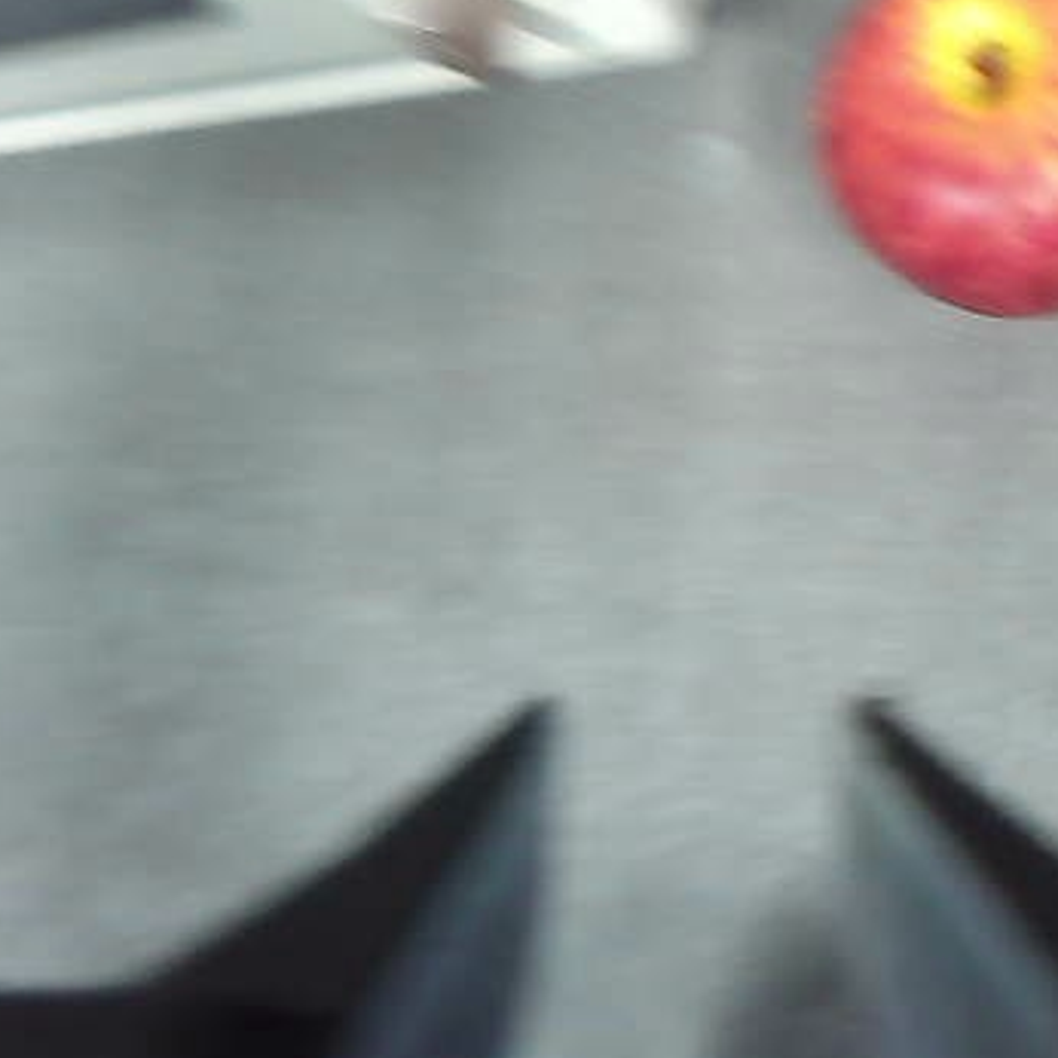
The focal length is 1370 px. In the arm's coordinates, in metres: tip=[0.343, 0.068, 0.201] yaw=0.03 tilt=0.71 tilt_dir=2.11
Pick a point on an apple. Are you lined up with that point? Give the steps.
Apple: pixel (1025, 117)
Going straight down, the gripper lands at: (1026, 771)
Error right in the image ~ 0.017 m
Error up in the image ~ 0.115 m
Image right, in the arm's axes = (cos(yaw), sin(yaw)) = (cos(0.03), sin(0.03)) = (1.000, 0.030)
Image up, in the arm's axes = (-sin(yaw), cos(yaw)) = (-0.030, 1.000)
Move = error right * image right + error up * image up = 0.017 * (1.000, 0.030) + 0.115 * (-0.030, 1.000) = (0.014, 0.116) m
New position = tip + move = (0.343, 0.068) + (0.014, 0.116) = (0.357, 0.184) m
Length of the move = sqrt(0.014**2 + 0.116**2) = 0.117 m
Lined up (within 0.02 m)? 0.117 >= 0.02, so no
